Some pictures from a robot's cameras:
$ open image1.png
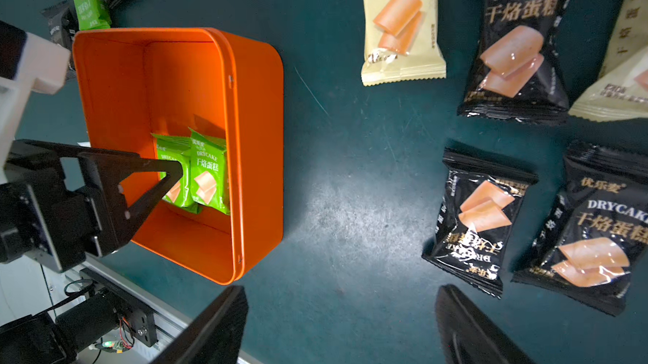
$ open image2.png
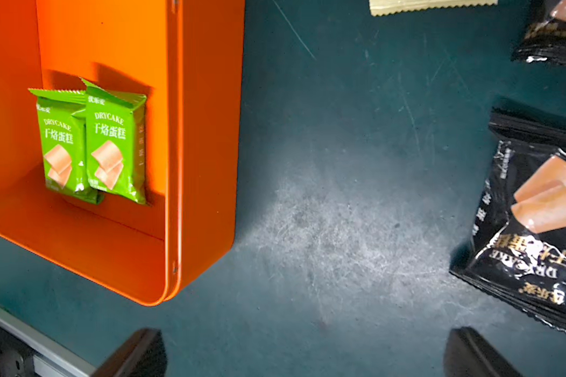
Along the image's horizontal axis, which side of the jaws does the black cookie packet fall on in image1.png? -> right
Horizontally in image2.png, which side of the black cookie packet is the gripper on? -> left
